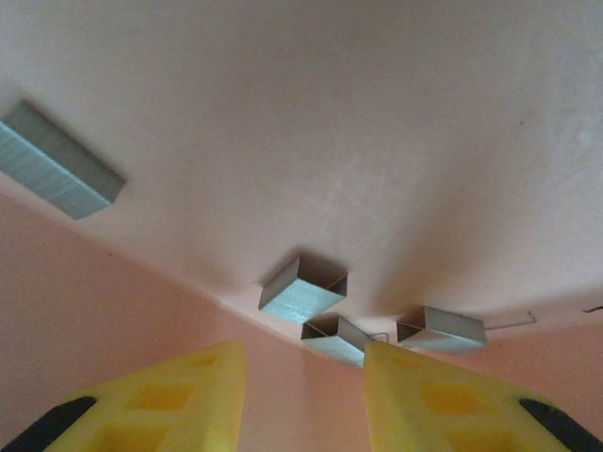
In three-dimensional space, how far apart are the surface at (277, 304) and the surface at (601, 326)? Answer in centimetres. around 7.2 cm
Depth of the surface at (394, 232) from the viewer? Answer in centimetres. around 6.7 cm
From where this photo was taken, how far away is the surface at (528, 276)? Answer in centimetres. around 7.2 cm
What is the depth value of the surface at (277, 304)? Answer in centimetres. around 8.6 cm
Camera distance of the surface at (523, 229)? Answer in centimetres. around 6.2 cm
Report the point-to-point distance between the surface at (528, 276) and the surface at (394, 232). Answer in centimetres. around 3.0 cm
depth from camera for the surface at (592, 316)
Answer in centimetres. around 7.9 cm
